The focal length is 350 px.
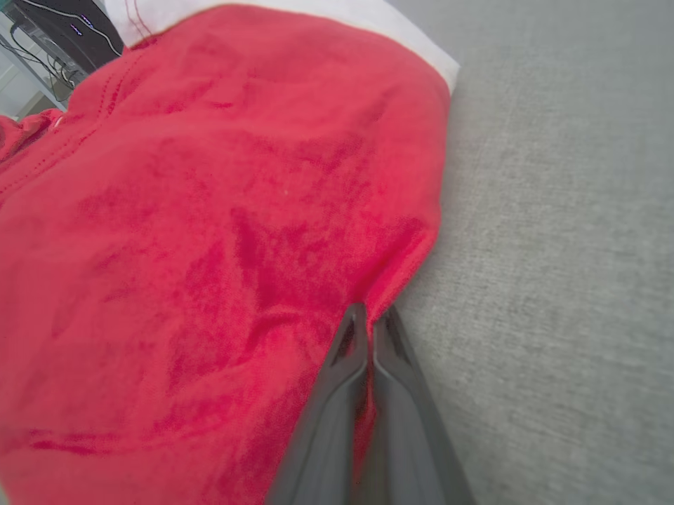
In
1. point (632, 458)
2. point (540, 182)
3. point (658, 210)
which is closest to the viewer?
point (632, 458)

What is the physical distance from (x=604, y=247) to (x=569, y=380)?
3.7 centimetres

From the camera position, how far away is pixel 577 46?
0.134m

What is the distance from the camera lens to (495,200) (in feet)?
0.360

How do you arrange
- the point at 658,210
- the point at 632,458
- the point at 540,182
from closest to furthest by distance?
the point at 632,458 → the point at 658,210 → the point at 540,182

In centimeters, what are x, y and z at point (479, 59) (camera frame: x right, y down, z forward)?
(6.4, -8.6, 15.7)

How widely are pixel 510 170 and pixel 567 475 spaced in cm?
8.9

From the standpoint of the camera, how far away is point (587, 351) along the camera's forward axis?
75 millimetres

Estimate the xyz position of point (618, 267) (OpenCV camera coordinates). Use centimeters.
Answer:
(7.0, 0.4, 8.1)

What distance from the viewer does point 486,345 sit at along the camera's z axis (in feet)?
0.283

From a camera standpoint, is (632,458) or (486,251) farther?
(486,251)

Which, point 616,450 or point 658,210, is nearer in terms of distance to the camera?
point 616,450

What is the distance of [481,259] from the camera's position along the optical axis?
100 millimetres

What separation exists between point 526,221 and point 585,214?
0.015 meters

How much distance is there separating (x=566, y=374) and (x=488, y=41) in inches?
6.13

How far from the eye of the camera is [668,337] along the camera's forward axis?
6.8 cm

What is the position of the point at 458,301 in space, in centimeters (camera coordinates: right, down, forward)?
(3.4, 1.4, 9.7)

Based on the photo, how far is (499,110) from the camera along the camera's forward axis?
13.2 cm

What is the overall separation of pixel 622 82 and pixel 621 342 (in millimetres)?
94

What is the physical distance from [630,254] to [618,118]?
0.052 metres

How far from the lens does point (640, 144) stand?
0.097 metres

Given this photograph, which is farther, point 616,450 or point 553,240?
point 553,240

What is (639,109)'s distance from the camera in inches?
4.08
